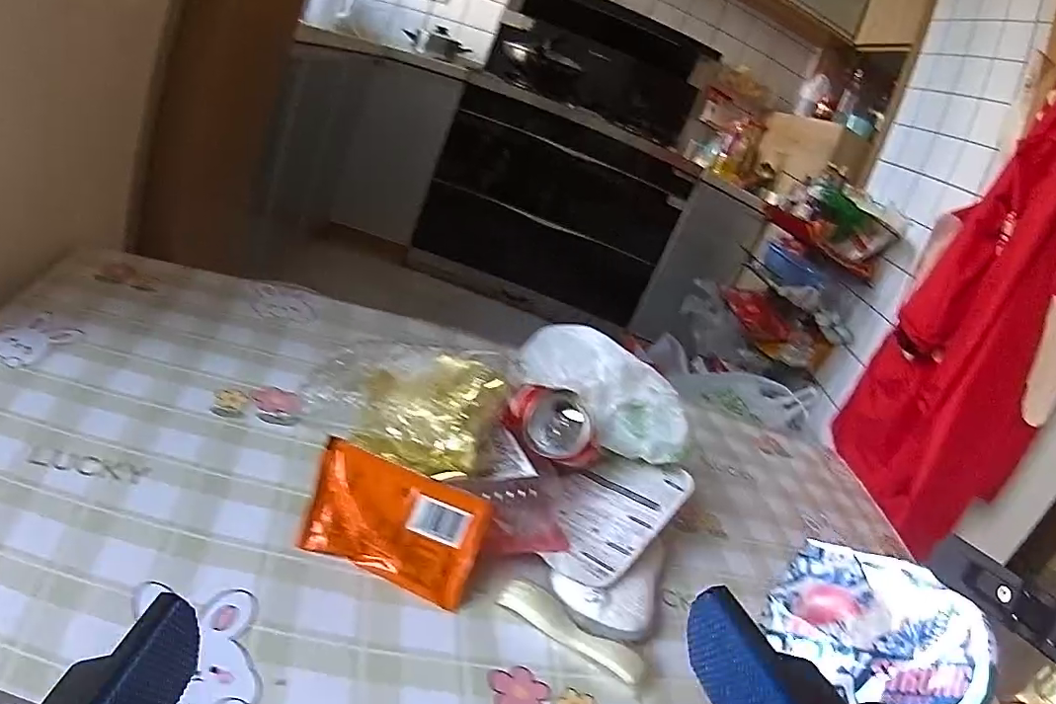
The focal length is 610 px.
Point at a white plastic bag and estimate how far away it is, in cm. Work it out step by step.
Pixel: (637, 416)
Edges: (538, 331), (683, 455)
Size in the image = √((683 − 538)² + (455 − 331)²) = 191 px
Actual size ≈ 16.5 cm
Depth = focal length × actual size ÷ size in the image = 610 × 16.5 ÷ 191 = 52.7 cm
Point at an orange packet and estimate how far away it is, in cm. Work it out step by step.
Pixel: (406, 527)
Edges: (315, 491), (476, 558)
Size in the image = √((476 − 315)² + (558 − 491)²) = 174 px
Actual size ≈ 11.7 cm
Depth = focal length × actual size ÷ size in the image = 610 × 11.7 ÷ 174 = 41.0 cm
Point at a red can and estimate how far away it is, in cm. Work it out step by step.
Pixel: (549, 420)
Edges: (524, 386), (587, 465)
Size in the image = √((587 − 524)² + (465 − 386)²) = 101 px
Actual size ≈ 8.0 cm
Depth = focal length × actual size ÷ size in the image = 610 × 8.0 ÷ 101 = 48.3 cm
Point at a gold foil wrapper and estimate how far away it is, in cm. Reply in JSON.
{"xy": [429, 420], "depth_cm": 43.7}
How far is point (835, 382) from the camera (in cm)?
152.9
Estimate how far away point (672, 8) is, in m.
2.054
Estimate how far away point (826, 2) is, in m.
1.637
